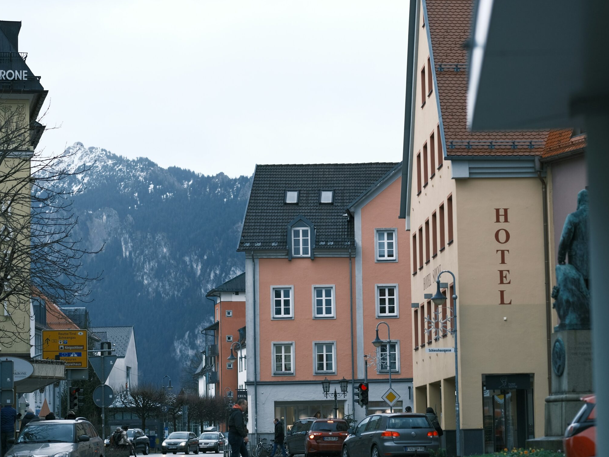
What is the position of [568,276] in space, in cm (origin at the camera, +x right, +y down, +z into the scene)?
(498, 90, 2019)

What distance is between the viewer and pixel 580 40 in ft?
15.7

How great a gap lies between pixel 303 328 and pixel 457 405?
29.0 meters

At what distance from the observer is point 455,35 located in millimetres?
38336

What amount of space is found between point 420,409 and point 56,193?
80.2ft

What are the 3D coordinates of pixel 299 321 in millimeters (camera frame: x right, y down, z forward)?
(-279, 5192, 60180)

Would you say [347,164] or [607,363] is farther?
[347,164]

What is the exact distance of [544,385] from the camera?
115 feet

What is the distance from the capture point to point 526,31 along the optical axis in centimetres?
444

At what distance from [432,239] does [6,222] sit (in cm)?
1932

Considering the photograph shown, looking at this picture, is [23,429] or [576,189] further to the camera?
[576,189]

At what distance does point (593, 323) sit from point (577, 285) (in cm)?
1474

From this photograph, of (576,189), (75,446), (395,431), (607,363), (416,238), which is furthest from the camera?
(416,238)

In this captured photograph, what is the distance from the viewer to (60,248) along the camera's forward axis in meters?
34.9

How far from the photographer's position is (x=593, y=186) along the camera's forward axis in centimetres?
571

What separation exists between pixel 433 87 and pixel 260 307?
2451 centimetres

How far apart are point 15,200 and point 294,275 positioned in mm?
34155

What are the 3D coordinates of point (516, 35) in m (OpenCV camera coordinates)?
(0.88, -0.80, 4.46)

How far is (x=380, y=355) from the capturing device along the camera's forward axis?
59914 mm

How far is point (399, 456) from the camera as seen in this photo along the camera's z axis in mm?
28602

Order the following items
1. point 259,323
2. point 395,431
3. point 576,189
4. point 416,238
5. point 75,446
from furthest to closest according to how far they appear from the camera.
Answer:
point 259,323 → point 416,238 → point 576,189 → point 395,431 → point 75,446

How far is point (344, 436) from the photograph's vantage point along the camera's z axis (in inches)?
1691
